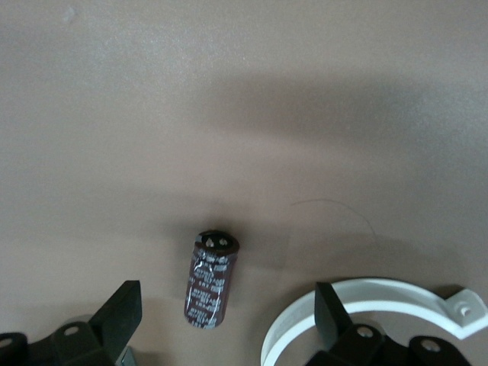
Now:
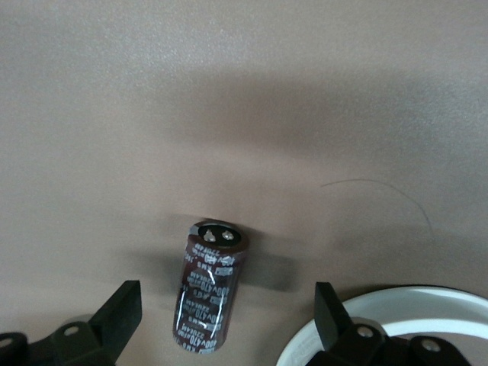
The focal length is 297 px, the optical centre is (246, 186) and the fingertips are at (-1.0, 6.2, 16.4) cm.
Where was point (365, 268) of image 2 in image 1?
[328, 265]
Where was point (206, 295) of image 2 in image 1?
[208, 285]
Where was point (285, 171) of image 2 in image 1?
[264, 194]
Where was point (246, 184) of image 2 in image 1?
[236, 203]
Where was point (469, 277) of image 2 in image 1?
[406, 271]
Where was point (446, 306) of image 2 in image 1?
[389, 292]
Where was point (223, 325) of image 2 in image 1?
[221, 307]
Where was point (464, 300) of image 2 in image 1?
[403, 288]
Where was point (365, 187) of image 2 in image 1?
[324, 205]
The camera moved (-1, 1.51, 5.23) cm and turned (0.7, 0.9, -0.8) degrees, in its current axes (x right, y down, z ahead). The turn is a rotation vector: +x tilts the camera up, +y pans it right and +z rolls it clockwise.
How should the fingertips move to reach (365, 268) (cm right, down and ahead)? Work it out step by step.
Match in image 1: (328, 265)
Lens distortion: small
Corrected for the turn = (328, 265) rotated by (-0.7, -0.9, 0.8) degrees = (322, 270)
Shift in x = 322 - 365 = -43 px
Pixels from centre = 322 - 246 = 76 px
Depth = (focal length × move right - pixels from centre × move ahead) / shift = (297 × (-1) - 76 × 5.23) / (-43) = (-297 - 397.48) / (-43) = -694.48 / (-43) = 16.2 cm
Right of the camera = (x - centre x) × depth / focal length = (365 - 246) × 16.2 / 297 = 6.5 cm
Down from the camera = (y - centre y) × depth / focal length = (268 - 186) × 16.2 / 297 = 4.5 cm
Offset = (right, down, depth) - fingertips = (6.5, 4.5, 16.2) - (-1.0, 6.2, 16.4) = (7.5, -1.7, -0.2) cm
Between the fingers? no
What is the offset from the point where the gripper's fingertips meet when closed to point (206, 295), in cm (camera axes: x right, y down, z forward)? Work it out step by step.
Match in image 1: (208, 285)
Lens distortion: small
Corrected for the turn = (208, 285) rotated by (-0.7, -0.9, 0.8) degrees = (202, 289)
Shift in y = 289 - 295 = -6 px, too small to triangulate
Depth ≈ 13.7 cm
Right of the camera = (x - centre x) × depth / focal length = (206 - 246) × 13.7 / 297 = -1.8 cm
Down from the camera = (y - centre y) × depth / focal length = (295 - 186) × 13.7 / 297 = 5.0 cm
Offset = (right, down, depth) - fingertips = (-1.8, 5.0, 13.7) - (-1.0, 6.2, 16.4) = (-0.8, -1.2, -2.7) cm
Between the fingers? maybe
